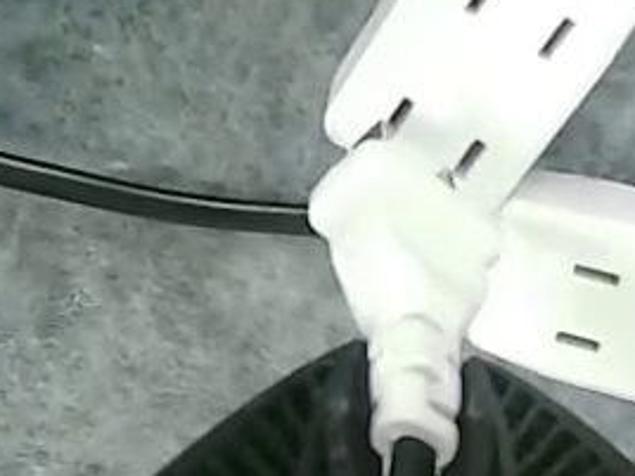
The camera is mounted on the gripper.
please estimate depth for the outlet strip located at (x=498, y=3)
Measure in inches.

About 5.6 inches

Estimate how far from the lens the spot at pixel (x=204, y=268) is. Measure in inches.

About 7.6 inches

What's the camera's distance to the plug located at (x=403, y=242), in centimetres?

About 13.2 centimetres

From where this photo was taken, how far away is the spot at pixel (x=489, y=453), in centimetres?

About 11.6 centimetres

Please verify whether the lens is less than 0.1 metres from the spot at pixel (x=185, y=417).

No

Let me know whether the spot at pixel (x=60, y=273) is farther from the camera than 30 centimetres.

No

